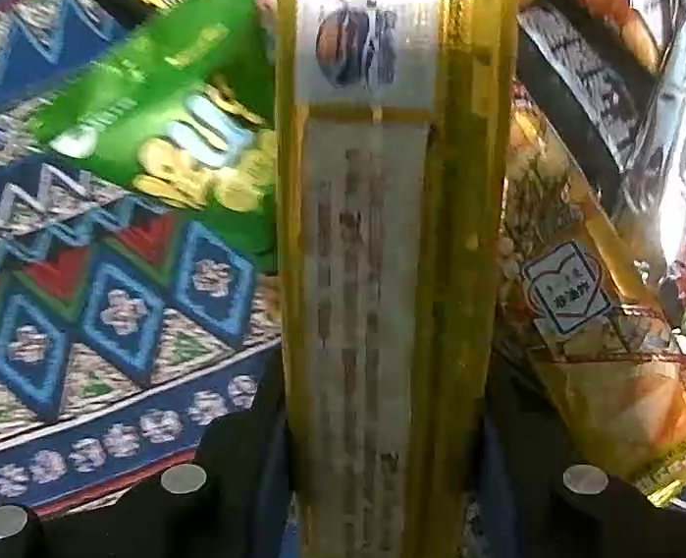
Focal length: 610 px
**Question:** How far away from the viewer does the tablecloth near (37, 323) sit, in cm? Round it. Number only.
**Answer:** 19

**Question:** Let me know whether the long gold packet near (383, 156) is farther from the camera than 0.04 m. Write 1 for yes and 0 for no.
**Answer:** 1

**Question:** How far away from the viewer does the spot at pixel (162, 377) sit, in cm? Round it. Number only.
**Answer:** 19

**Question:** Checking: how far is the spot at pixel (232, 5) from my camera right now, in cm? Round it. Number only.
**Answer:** 17

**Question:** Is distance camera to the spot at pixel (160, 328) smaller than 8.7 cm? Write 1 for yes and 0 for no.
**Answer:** 0

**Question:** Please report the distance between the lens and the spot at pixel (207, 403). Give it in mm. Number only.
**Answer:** 192

